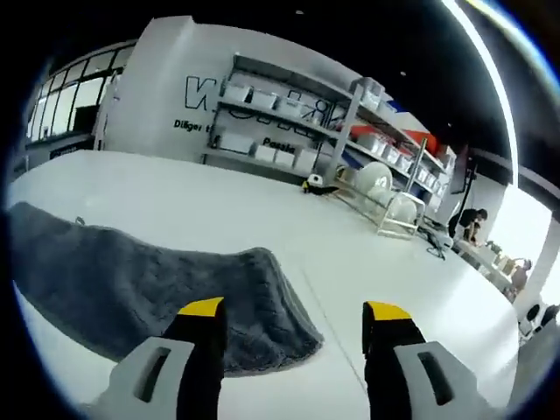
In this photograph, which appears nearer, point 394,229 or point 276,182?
point 394,229

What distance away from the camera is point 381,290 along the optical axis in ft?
0.990

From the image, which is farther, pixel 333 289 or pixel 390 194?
pixel 390 194

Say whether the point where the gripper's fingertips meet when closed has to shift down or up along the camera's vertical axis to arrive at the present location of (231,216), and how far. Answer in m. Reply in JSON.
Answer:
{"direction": "up", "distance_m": 0.060}

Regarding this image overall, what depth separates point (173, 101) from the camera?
171.3 centimetres

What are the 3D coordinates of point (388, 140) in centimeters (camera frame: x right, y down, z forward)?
(179.8, -143.8, 284.7)

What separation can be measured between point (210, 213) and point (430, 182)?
3858mm

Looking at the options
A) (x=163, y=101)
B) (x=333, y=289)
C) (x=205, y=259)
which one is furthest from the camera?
(x=163, y=101)

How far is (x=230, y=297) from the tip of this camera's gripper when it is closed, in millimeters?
101

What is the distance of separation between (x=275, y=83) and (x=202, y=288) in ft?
8.700

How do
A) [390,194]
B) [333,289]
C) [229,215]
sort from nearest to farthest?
[333,289], [229,215], [390,194]

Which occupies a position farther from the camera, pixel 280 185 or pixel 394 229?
pixel 280 185

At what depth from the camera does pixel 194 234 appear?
0.937 feet

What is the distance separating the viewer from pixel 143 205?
30.0cm

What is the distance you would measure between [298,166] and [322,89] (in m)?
1.079

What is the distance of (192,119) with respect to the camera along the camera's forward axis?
1933mm

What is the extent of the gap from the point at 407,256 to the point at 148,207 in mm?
723

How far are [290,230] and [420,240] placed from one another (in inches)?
31.05

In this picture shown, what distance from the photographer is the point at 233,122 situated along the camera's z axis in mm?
2127

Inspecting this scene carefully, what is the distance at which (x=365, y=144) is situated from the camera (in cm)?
234.4

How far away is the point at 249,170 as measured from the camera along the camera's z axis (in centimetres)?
241.8

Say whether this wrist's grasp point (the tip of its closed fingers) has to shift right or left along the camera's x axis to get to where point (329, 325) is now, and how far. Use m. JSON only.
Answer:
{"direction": "right", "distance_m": 0.038}

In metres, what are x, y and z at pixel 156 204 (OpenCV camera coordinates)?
(-0.290, -0.031, 0.324)

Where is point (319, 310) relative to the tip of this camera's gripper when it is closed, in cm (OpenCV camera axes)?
(2.8, 6.7, 9.6)

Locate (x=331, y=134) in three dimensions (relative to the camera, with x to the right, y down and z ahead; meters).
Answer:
(0.469, -0.966, 1.931)

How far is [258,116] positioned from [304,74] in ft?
2.829

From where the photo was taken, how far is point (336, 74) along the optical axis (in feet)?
7.080
